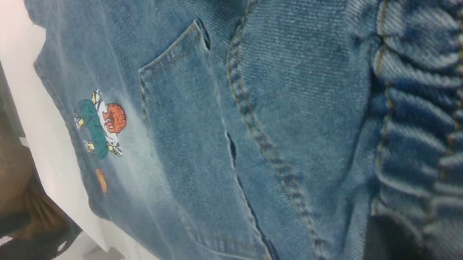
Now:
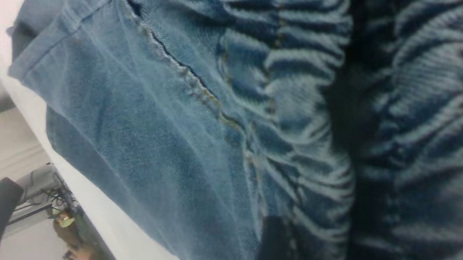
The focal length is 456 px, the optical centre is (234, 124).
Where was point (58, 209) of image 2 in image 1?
out of view
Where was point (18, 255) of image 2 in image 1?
out of view
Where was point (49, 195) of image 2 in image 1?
out of view
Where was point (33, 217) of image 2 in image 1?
out of view
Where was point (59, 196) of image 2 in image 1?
out of view
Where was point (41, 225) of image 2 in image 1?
out of view
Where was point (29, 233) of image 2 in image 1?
out of view
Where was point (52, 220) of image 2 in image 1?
out of view
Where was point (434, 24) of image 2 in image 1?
out of view
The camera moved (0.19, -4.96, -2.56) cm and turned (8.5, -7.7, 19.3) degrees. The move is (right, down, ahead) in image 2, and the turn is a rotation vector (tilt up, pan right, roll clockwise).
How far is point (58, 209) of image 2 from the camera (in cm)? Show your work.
Same point in image 1: out of view, so can't triangulate
Estimated depth ≈ 233.6 cm
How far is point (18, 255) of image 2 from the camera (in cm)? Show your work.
Same point in image 1: out of view, so can't triangulate
Estimated depth ≈ 245.0 cm
